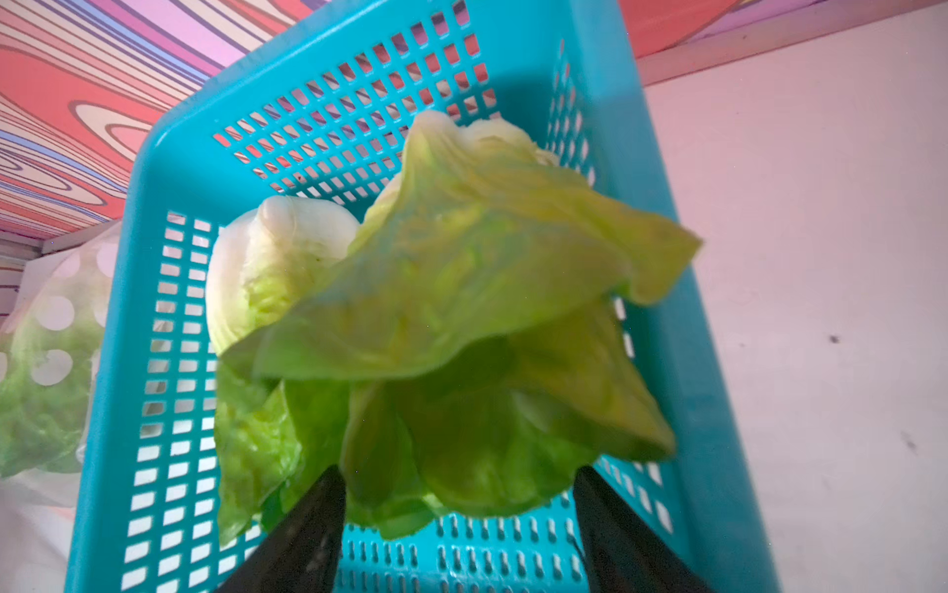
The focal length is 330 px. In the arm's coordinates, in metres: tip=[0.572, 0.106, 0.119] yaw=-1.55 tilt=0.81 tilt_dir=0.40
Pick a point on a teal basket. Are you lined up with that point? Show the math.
Teal basket: at (297, 122)
Where the gripper would land, going straight down: (474, 475)
Gap right in the picture: about -0.112 m
Gap up in the picture: about 0.168 m
Picture right, in the arm's axes = (cos(yaw), sin(yaw)) = (cos(-1.55), sin(-1.55)) = (0.021, -1.000)
Picture up, in the arm's axes = (-sin(yaw), cos(yaw)) = (1.000, 0.021)
Move = gap right * picture right + gap up * picture up = -0.112 * (0.021, -1.000) + 0.168 * (1.000, 0.021) = (0.166, 0.116) m
Goal = tip + move = (0.572, 0.106) + (0.166, 0.116) = (0.738, 0.222) m
Length of the move = sqrt(0.166^2 + 0.116^2) = 0.203 m
Lined up (within 0.02 m)? 0.203 >= 0.02, so no
